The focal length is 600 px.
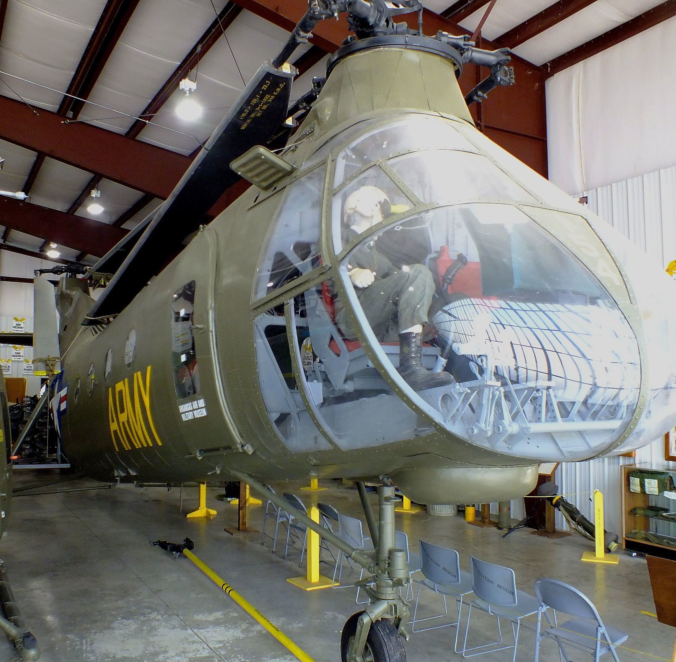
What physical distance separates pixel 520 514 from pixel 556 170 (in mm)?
5886

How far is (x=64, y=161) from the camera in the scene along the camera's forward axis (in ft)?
43.8

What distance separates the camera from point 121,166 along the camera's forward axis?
13.8 metres

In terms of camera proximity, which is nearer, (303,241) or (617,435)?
(617,435)

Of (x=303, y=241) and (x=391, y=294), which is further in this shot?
(x=303, y=241)

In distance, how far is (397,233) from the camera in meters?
2.70

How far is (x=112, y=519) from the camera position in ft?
33.6

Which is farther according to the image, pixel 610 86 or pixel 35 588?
pixel 610 86

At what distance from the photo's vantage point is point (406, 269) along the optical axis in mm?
2632

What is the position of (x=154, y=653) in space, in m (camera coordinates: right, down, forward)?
(-1.46, 2.57, 4.80)

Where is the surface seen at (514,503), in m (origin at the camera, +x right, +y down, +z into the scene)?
(3.11, 3.04, 10.57)

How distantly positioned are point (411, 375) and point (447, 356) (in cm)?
18

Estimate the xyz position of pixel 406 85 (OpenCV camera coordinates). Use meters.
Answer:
(0.42, -1.50, 3.72)

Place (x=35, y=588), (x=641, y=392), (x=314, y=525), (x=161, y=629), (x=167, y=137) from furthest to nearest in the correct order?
1. (x=167, y=137)
2. (x=35, y=588)
3. (x=161, y=629)
4. (x=314, y=525)
5. (x=641, y=392)

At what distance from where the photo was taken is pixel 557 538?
29.8ft

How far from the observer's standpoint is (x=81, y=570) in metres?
7.22

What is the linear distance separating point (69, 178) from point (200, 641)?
53.2 ft

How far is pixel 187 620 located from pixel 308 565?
1.71 metres

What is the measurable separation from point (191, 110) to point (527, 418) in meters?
8.17

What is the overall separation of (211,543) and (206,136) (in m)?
8.64

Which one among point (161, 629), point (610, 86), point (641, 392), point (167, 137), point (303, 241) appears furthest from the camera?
point (167, 137)

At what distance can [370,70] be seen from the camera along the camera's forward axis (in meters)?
3.77

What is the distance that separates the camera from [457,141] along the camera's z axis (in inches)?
123
